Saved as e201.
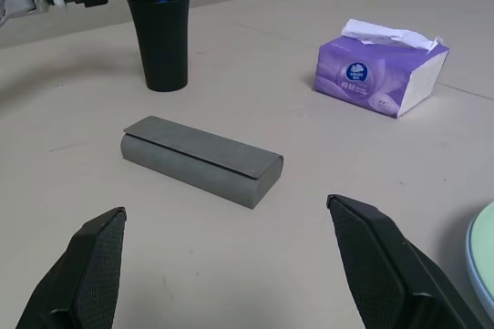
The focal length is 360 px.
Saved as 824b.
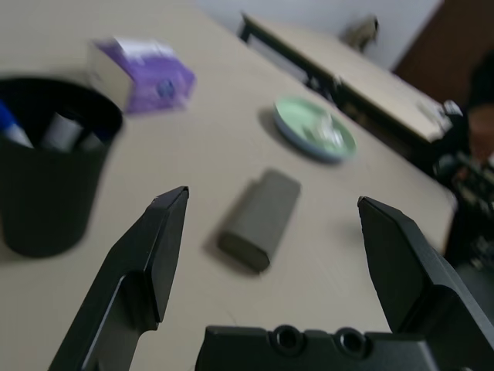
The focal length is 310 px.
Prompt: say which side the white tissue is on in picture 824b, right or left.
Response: left

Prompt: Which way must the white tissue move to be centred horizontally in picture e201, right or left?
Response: left

